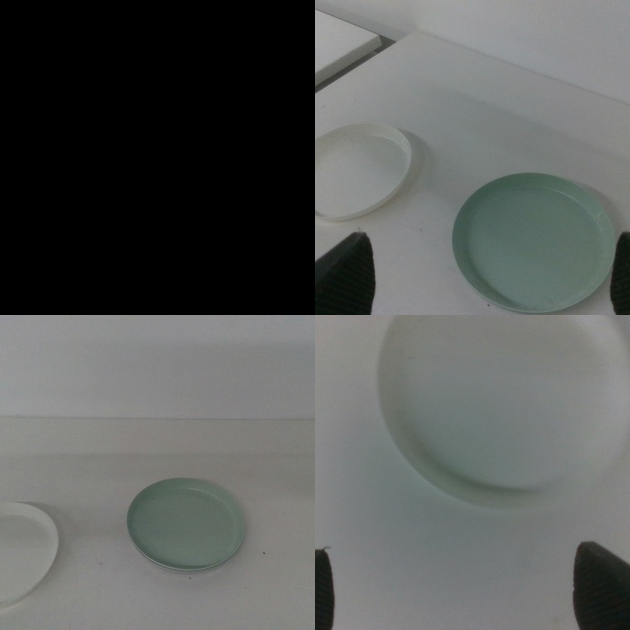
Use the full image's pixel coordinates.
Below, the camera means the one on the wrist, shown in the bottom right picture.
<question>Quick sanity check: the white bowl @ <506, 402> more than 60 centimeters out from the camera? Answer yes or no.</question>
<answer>no</answer>
